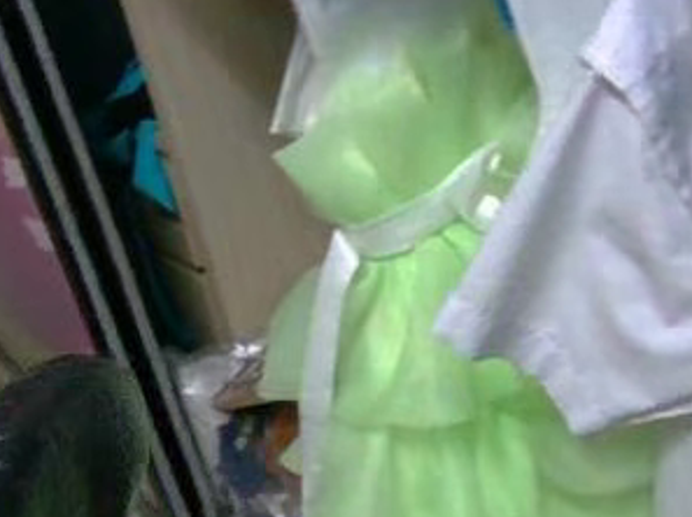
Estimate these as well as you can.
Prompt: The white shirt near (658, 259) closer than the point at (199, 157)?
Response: Yes.

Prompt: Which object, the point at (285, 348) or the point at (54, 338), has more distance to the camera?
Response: point at (54, 338)

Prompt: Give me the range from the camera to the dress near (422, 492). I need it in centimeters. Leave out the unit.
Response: 66.2

